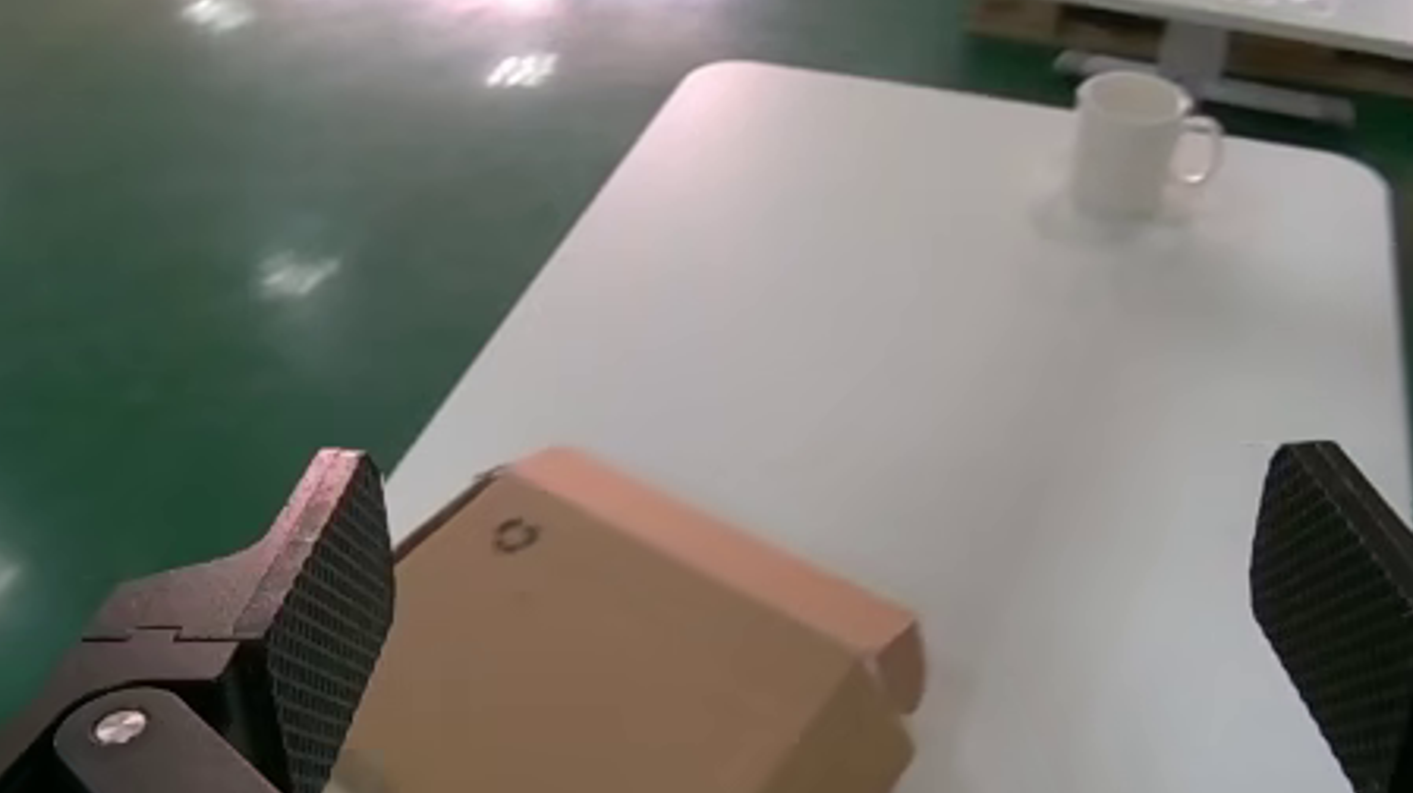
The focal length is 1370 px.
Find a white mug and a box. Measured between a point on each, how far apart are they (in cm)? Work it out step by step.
White mug: at (1131, 111), depth ≈ 95.8 cm
Box: at (630, 744), depth ≈ 61.1 cm
Offset in the image plane ≈ 48.7 cm
Depth offset = 95.8 − 61.1 = 34.7 cm
Distance = √(offset in the image plane² + depth offset²) = √(48.7² + 34.7²) = 59.8 cm
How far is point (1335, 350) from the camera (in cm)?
88.6
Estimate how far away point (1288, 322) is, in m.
0.91
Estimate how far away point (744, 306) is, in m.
0.94
